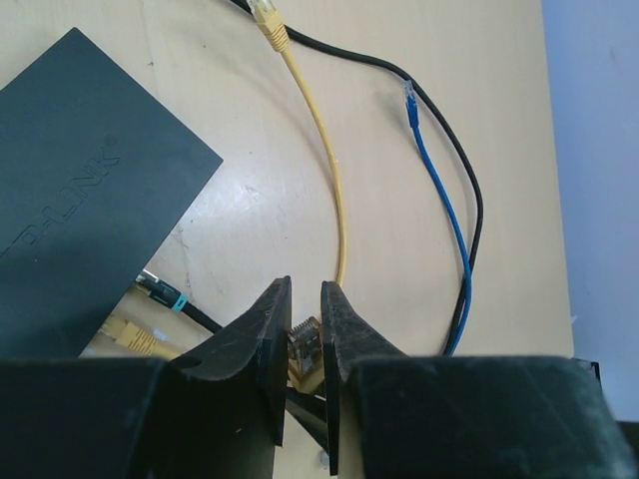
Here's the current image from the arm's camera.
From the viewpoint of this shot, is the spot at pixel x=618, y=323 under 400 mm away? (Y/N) N.
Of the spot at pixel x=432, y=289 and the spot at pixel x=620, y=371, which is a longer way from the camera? The spot at pixel x=620, y=371.
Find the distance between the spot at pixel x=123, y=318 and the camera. About 227 mm.
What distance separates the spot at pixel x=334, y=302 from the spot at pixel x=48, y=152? About 165 mm.
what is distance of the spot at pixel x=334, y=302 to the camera About 115 mm.
